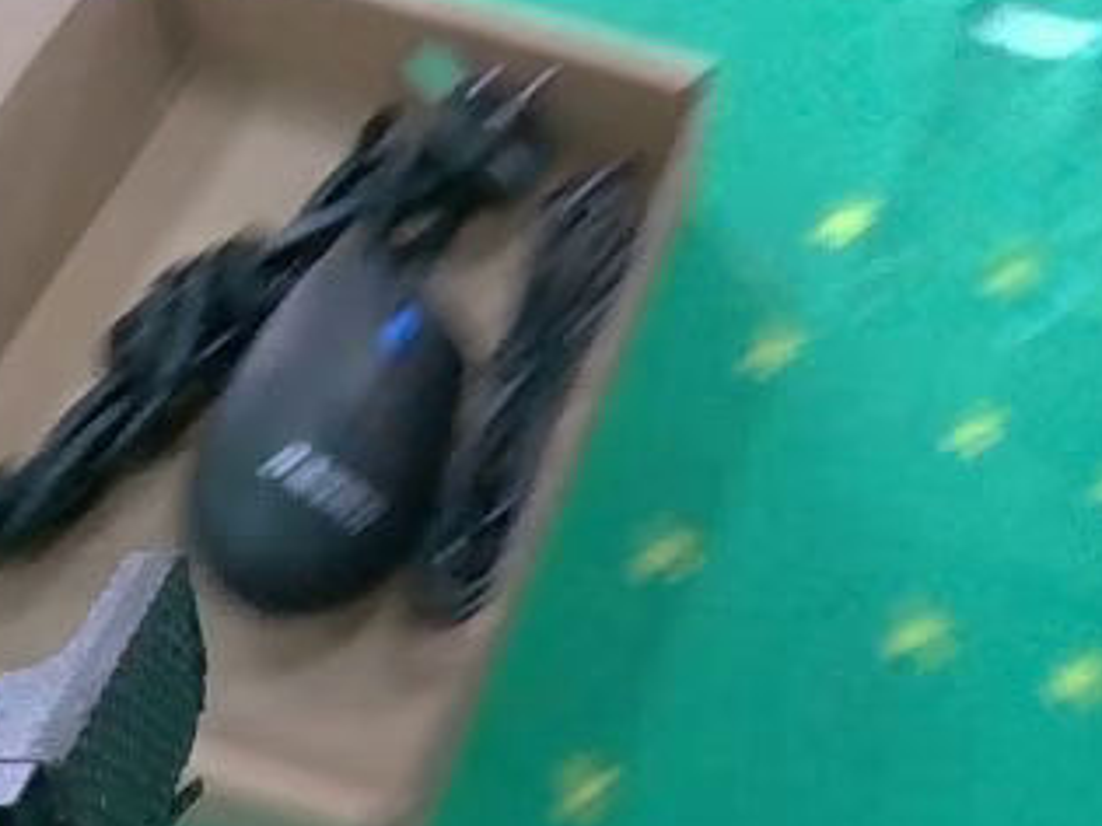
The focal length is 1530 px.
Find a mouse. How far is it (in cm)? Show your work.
Pixel: (327, 428)
Edge pixels: (244, 600), (422, 287)
Apparent size = sqrt((422 - 244)^2 + (600 - 287)^2) = 360 px
Actual size ≈ 9.3 cm
Depth = focal length * actual size / apparent size = 1530 * 9.3 / 360 = 39.5 cm
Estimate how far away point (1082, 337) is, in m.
0.448
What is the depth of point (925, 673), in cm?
39.7
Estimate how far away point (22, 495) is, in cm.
39.6
